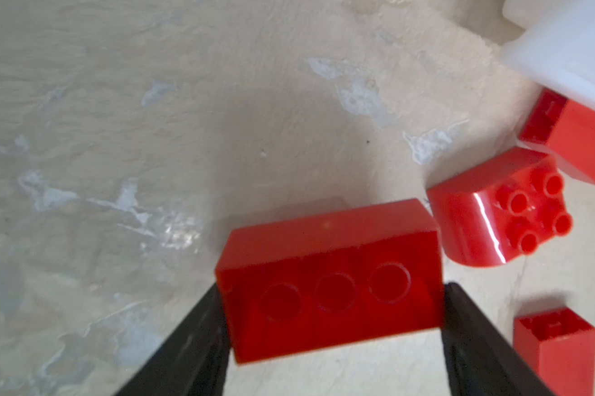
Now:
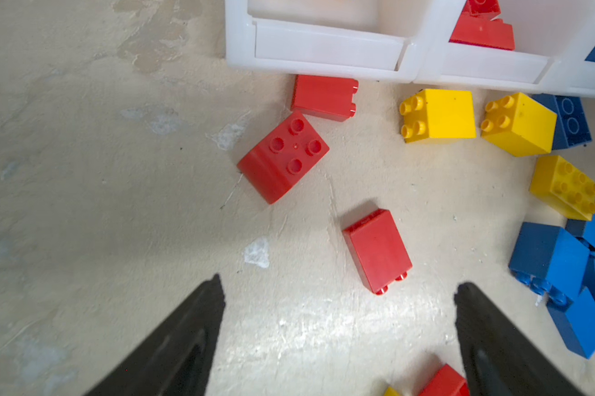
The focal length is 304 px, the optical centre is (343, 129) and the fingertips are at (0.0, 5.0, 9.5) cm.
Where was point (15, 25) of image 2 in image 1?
out of view
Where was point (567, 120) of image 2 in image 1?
out of view
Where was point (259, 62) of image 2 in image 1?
[560, 75]
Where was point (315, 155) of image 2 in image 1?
[557, 234]
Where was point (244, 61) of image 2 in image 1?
[540, 65]
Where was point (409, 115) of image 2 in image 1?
out of view
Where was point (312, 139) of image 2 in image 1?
[561, 211]
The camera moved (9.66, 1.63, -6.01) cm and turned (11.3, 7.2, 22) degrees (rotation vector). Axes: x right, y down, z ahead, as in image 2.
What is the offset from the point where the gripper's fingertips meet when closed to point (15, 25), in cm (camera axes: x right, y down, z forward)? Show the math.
Match in image 1: out of view, so can't triangulate
Depth ≈ 16.5 cm
Right of the camera ≈ -17.9 cm
Down from the camera ≈ -5.3 cm
Offset = (right, down, depth) - fingertips = (-17.9, -5.3, 16.5) - (0.0, 5.0, 9.5) = (-17.9, -10.3, 7.0) cm
Between the fingers? no
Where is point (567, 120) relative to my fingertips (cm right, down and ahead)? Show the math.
Match in image 1: out of view, so can't triangulate
Depth ≈ 25.1 cm
Right of the camera = (x - centre x) · depth / focal length = (567 - 343) · 25.1 / 304 = 18.5 cm
Down from the camera = (y - centre y) · depth / focal length = (120 - 129) · 25.1 / 304 = -0.7 cm
Offset = (right, down, depth) - fingertips = (18.5, -0.7, 25.1) - (0.0, 5.0, 9.5) = (18.5, -5.7, 15.6) cm
Between the fingers? no
